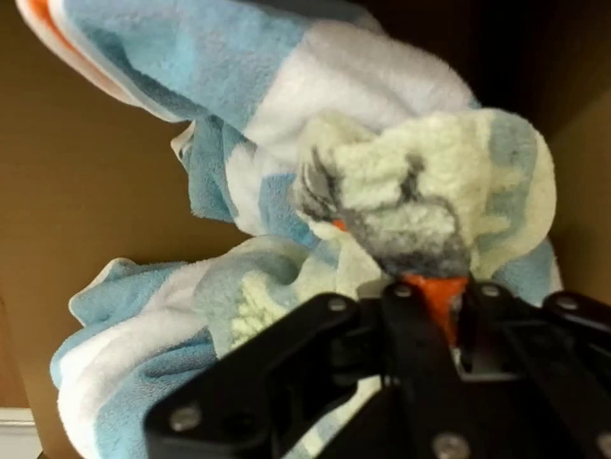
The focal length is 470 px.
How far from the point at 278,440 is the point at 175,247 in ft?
1.235

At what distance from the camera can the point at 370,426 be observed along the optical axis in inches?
3.28

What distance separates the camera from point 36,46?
0.396m

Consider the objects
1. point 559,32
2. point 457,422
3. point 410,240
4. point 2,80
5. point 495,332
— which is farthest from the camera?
point 2,80

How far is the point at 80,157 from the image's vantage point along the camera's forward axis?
0.427 m

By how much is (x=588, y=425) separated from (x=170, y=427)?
2.70 inches

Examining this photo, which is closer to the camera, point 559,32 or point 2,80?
point 559,32

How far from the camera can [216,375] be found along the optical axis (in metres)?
0.096

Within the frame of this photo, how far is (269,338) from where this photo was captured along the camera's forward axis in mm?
107

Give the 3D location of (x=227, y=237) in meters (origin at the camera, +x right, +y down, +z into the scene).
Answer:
(-0.072, 0.007, 0.442)

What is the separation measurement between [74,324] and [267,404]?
474mm

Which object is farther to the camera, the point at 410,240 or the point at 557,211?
the point at 557,211

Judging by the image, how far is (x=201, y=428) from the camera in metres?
0.083

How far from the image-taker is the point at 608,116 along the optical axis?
0.256 metres

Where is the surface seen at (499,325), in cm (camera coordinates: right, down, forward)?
(4.5, 2.2, 10.5)

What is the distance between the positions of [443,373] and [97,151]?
16.00 inches

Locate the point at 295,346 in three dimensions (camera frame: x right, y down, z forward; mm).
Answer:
(-2, 26, 104)

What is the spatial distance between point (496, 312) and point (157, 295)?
34.4cm

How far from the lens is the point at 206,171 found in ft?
1.268

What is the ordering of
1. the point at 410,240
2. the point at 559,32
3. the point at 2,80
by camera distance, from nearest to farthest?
the point at 410,240
the point at 559,32
the point at 2,80

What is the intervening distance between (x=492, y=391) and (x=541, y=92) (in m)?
0.280

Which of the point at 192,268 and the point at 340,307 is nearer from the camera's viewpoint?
the point at 340,307

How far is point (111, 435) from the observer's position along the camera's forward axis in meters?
0.342
